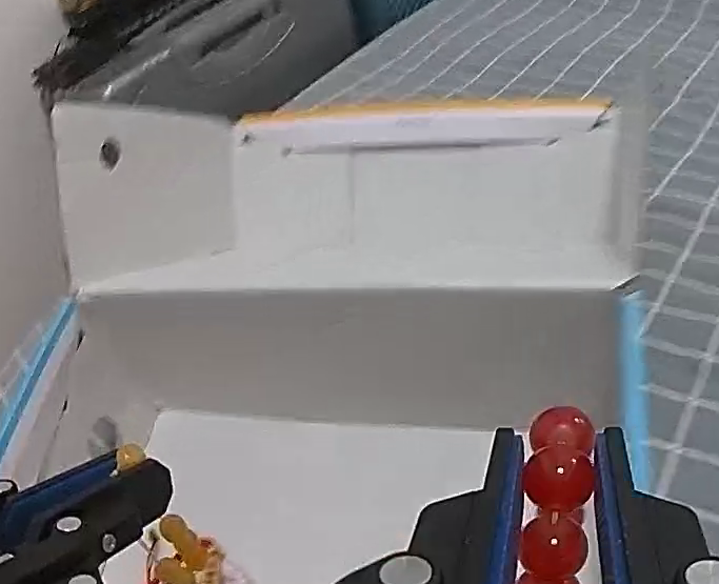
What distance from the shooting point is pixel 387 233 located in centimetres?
54.8

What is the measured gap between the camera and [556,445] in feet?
0.385

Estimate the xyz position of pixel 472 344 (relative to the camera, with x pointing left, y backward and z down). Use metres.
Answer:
(-0.058, -0.330, 0.027)

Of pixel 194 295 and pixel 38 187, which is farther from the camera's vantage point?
pixel 38 187

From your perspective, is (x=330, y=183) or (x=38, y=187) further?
(x=38, y=187)

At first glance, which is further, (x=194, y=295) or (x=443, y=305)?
(x=194, y=295)

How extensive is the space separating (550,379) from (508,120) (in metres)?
0.251

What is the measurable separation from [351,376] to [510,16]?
0.713m

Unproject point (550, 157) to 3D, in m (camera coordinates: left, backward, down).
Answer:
(-0.149, -0.495, -0.109)

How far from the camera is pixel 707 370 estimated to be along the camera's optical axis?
363 mm

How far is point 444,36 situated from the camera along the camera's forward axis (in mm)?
877

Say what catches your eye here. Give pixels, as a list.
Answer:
- red bead bracelet [554,542]

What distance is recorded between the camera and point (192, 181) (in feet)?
1.718

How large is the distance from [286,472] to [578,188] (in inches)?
12.17

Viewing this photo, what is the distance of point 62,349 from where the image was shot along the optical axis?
37.4 cm

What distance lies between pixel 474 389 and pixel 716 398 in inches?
5.91

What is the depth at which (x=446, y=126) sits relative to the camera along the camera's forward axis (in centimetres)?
51.9

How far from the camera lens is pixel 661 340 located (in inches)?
15.46
